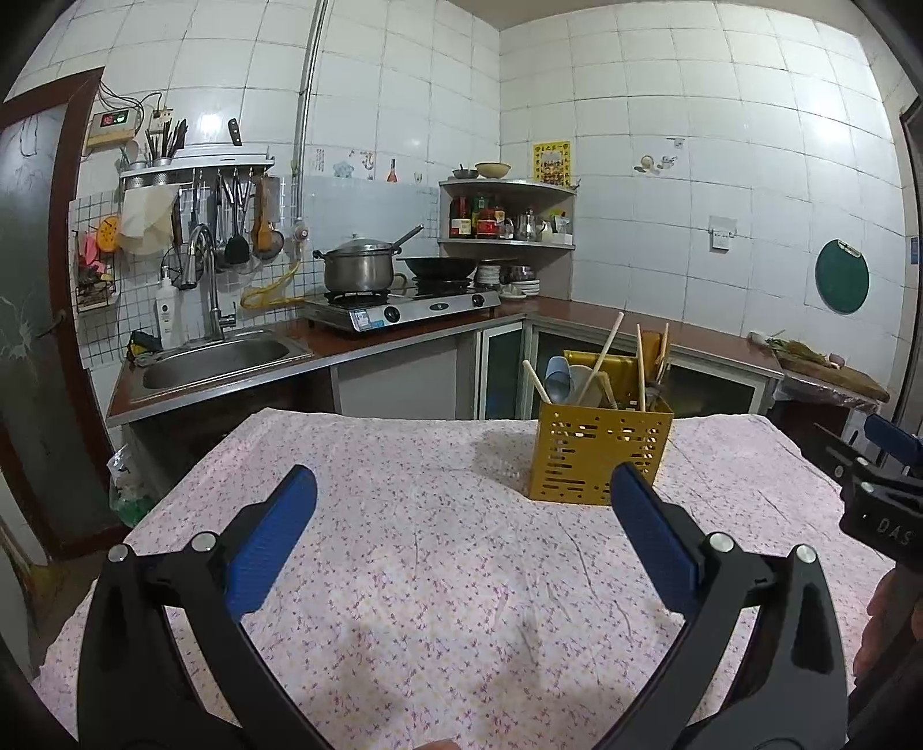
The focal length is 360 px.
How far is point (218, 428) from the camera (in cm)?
75.1
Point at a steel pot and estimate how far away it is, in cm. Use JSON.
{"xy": [360, 264], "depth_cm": 109.4}
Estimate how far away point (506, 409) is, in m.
1.637
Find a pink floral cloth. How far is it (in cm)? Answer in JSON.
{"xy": [434, 602], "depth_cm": 26.2}
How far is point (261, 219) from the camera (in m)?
1.056
